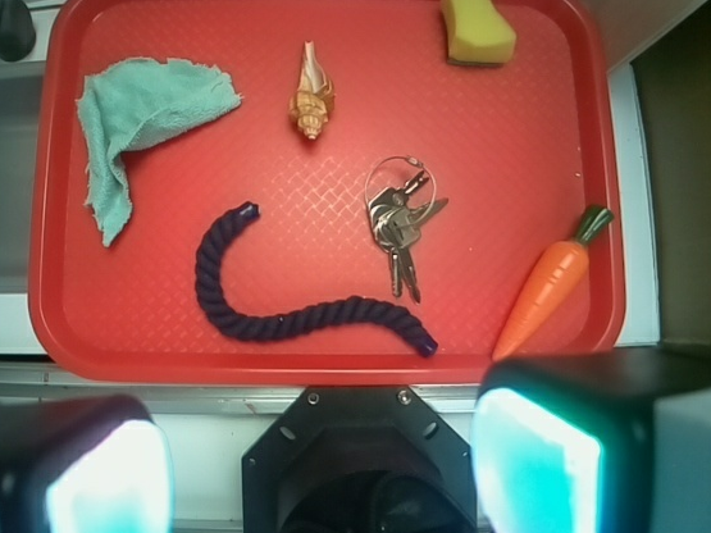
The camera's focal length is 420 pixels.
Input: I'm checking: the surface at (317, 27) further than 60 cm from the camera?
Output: no
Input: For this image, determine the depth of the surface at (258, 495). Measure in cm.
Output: about 25.8 cm
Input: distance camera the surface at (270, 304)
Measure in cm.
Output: about 28.3 cm
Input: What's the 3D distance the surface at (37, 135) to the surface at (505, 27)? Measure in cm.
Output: about 34.5 cm
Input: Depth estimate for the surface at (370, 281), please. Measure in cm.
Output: about 29.1 cm
